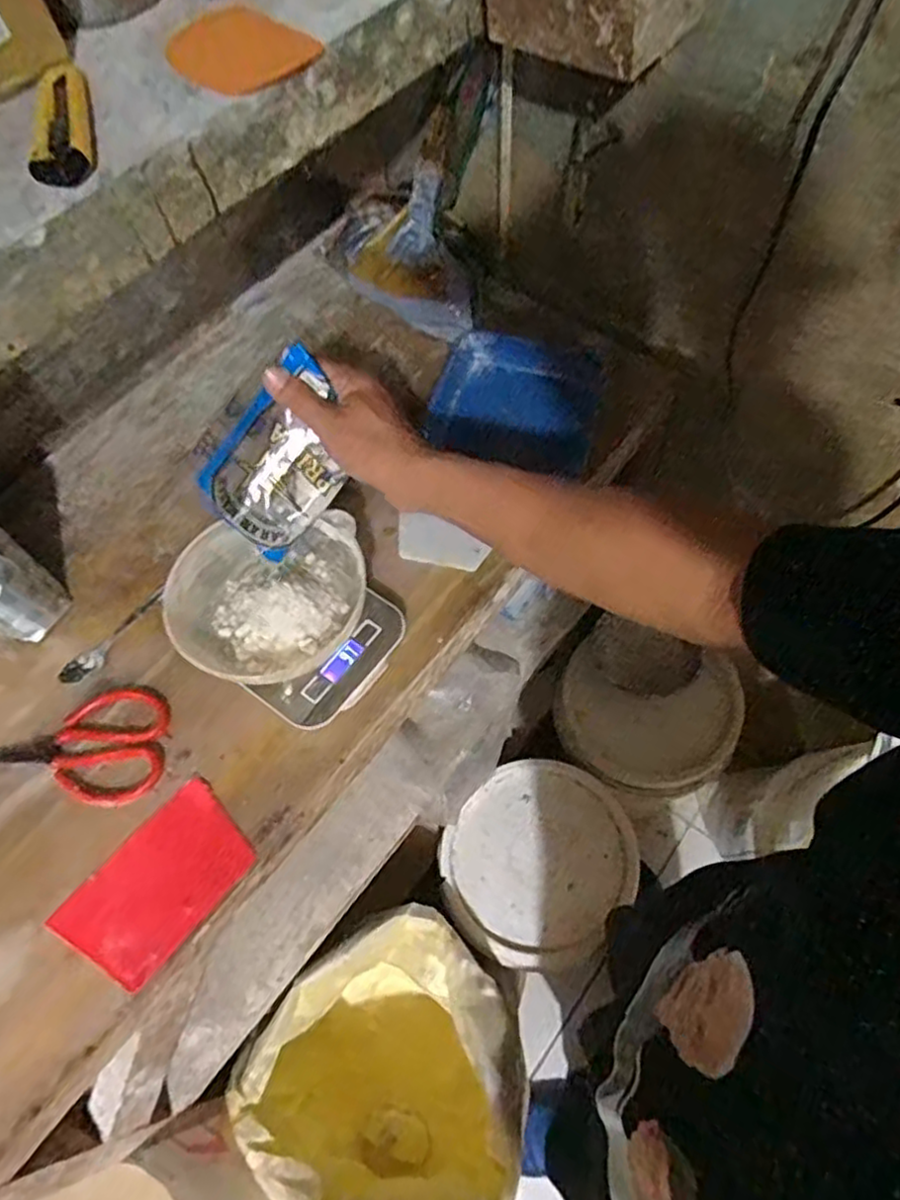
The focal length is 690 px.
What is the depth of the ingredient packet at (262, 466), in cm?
52.8
